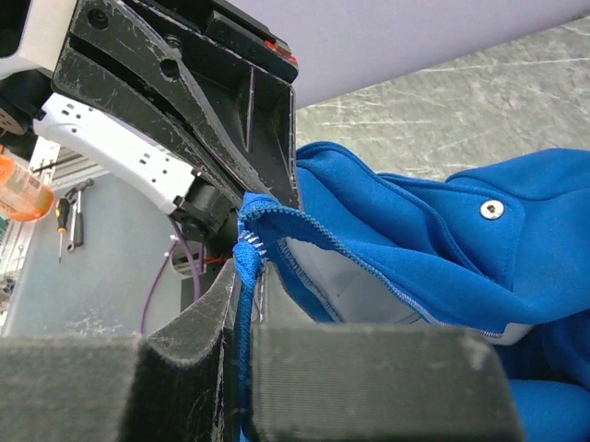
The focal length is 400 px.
fingertip-to-silver snap at (492,209) distance: 189mm
the zipper teeth at (251,216) z distance from camera: 143mm
